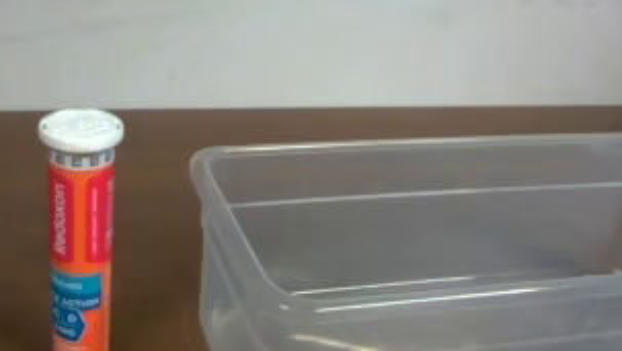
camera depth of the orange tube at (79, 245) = 0.274 metres.
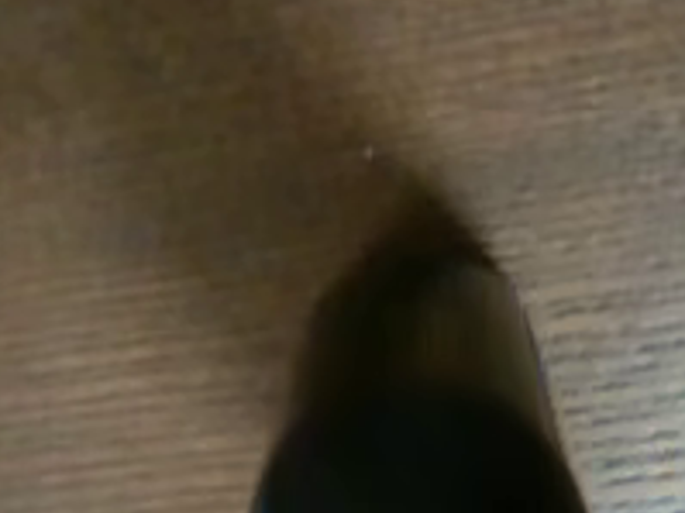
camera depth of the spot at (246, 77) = 0.149 metres.
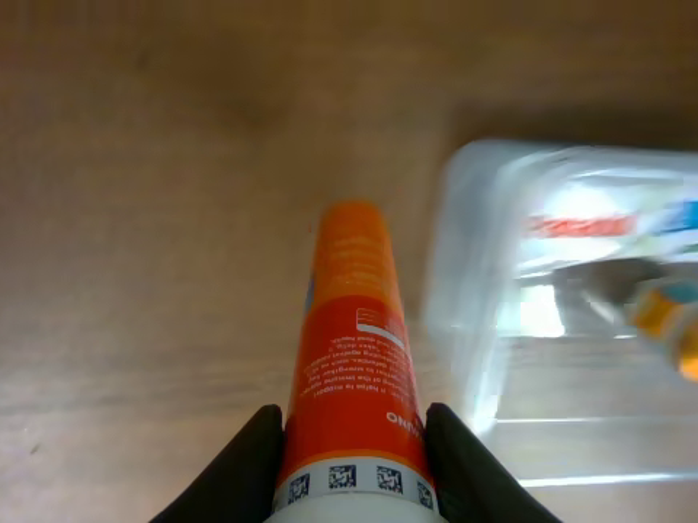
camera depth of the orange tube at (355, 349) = 0.098 metres.
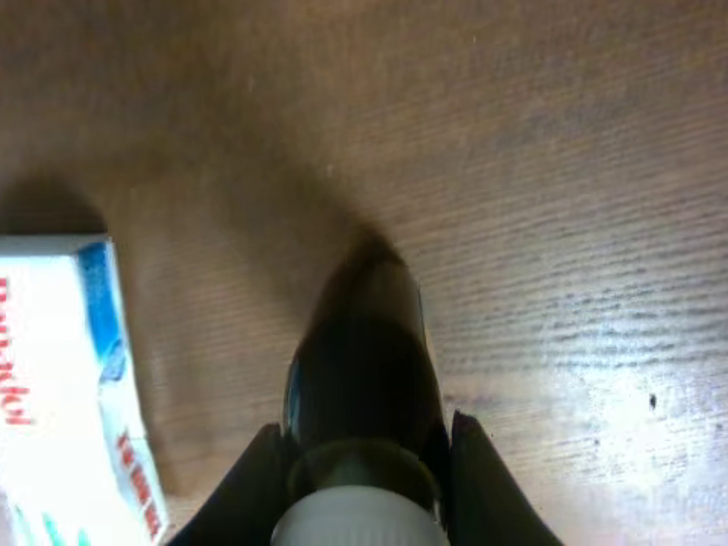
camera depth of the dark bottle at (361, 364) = 0.097 metres.
